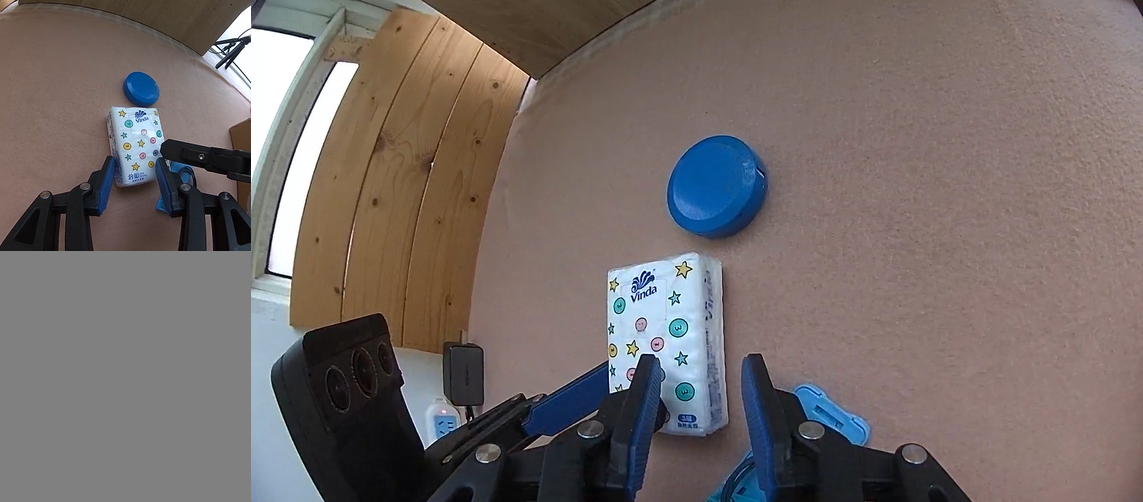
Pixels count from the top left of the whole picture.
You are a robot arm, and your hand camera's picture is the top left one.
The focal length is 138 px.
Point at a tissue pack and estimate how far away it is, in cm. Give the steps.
Location: (135, 146)
Endpoints: (132, 107), (142, 183)
Apparent span = sqrt((142 - 132)**2 + (183 - 107)**2) = 77 px
Physical span ~ 7.0 cm
Depth = focal length * physical span / apparent span = 138 * 7.0 / 77 = 12.5 cm
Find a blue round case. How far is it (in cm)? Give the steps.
Location: (141, 92)
Endpoints: (127, 76), (154, 103)
Apparent span = sqrt((154 - 127)**2 + (103 - 76)**2) = 38 px
Physical span ~ 4.9 cm
Depth = focal length * physical span / apparent span = 138 * 4.9 / 38 = 17.8 cm
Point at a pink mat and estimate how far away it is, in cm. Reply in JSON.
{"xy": [34, 105], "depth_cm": 11.5}
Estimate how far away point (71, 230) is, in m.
0.04
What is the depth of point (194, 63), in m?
0.31
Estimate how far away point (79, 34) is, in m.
0.17
